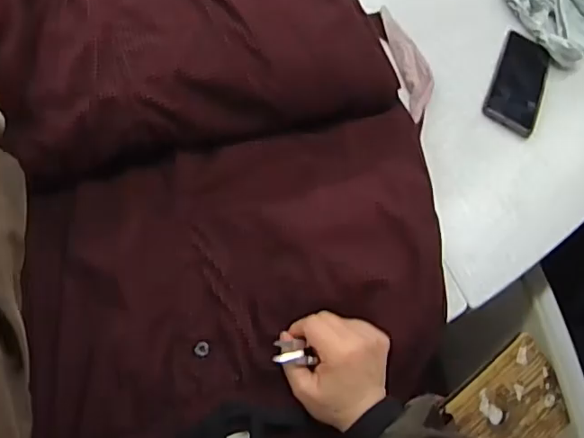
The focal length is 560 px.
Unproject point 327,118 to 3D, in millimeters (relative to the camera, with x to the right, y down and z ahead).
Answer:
(39, -104, 585)

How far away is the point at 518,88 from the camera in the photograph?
2.248ft

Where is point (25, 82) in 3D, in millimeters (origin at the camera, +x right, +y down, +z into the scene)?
(-263, -134, 493)

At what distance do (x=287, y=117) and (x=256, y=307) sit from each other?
0.640 feet

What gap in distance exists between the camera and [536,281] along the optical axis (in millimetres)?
788

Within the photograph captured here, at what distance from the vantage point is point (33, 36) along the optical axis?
0.494 metres

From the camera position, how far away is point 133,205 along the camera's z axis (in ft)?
1.766

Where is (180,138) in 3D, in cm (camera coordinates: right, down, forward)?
(-11.1, -8.0, 53.8)

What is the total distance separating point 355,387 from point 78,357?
0.799 ft

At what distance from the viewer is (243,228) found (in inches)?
21.27

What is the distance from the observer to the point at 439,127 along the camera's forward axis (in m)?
0.672

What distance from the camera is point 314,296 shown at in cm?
52.1

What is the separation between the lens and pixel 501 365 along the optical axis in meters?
0.776

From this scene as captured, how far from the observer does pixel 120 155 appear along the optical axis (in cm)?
52.9
